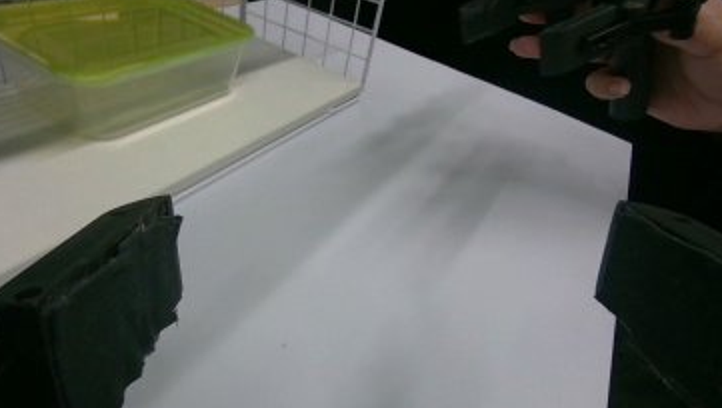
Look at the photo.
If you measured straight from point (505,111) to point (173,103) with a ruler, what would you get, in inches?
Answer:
13.6 inches or so.
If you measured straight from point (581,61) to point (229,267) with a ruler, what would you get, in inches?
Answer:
8.5 inches or so.
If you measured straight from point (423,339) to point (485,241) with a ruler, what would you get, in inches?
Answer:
4.0 inches or so.
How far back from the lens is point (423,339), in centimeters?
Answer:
22.4 centimeters, roughly.
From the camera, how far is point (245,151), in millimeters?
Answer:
It's 300 millimeters away.
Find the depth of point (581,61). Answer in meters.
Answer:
I'd say 0.228 meters.
